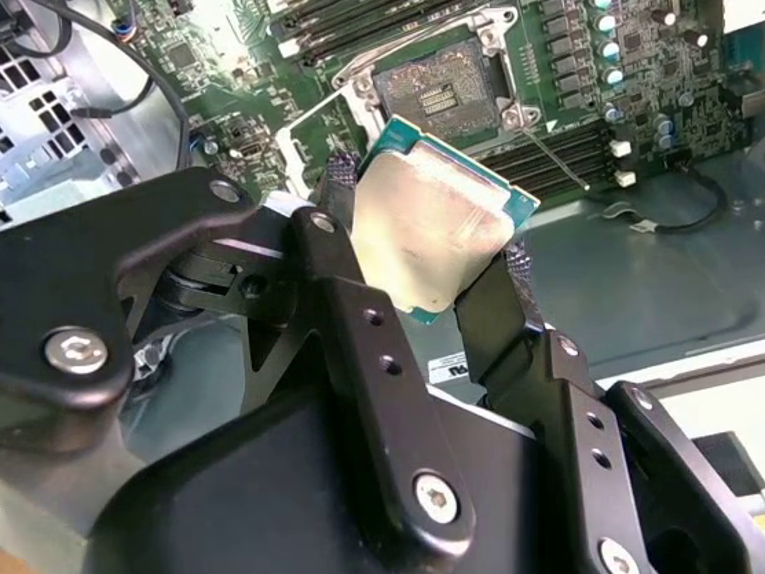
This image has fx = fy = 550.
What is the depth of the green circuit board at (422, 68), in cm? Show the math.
Actual span ≈ 30.6 cm
Edge pixels: (161, 68), (728, 68)
Apparent span = 728 - 161 = 567 px
Depth = focal length * actual span / apparent span = 550 * 30.6 / 567 = 29.7 cm
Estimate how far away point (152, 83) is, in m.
0.307
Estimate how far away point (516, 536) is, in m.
0.071
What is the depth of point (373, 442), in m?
0.065
